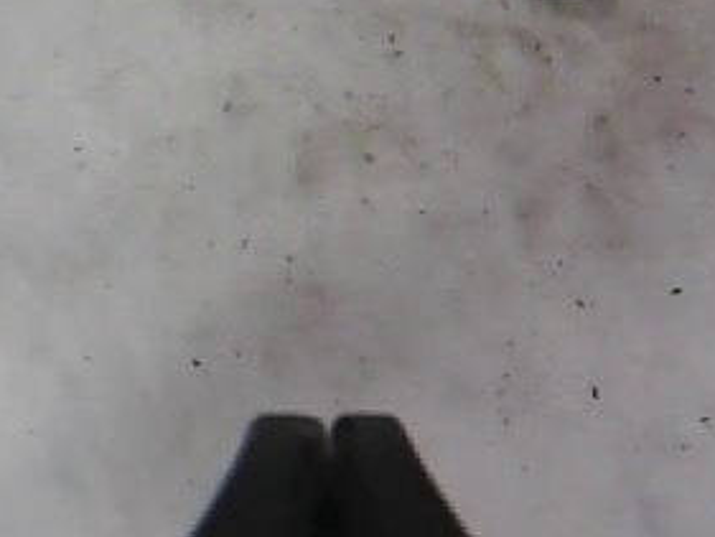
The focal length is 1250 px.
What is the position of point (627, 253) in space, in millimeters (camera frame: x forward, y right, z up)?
(245, 52, 3)

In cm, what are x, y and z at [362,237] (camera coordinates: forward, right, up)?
(24.2, 0.1, 0.6)

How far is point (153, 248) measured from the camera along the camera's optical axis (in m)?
0.240

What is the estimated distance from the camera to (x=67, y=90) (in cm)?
24.3

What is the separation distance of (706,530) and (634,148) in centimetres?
7.2

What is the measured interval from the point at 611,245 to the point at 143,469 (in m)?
0.098

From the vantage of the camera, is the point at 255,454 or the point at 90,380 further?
the point at 90,380

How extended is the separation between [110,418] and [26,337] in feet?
0.073

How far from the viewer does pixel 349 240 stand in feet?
0.794

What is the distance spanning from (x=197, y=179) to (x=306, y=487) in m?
0.147

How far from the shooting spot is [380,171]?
24.4 cm

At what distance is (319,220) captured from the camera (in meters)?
0.242

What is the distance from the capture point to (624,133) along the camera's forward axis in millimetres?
249

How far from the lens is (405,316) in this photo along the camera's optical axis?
0.241m

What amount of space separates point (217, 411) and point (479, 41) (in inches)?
3.50

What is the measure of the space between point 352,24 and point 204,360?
73 mm

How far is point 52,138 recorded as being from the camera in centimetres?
24.1

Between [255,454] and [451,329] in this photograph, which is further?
[451,329]

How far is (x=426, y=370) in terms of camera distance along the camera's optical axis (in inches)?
9.43

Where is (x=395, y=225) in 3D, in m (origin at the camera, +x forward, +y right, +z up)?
(0.243, 0.007, 0.008)
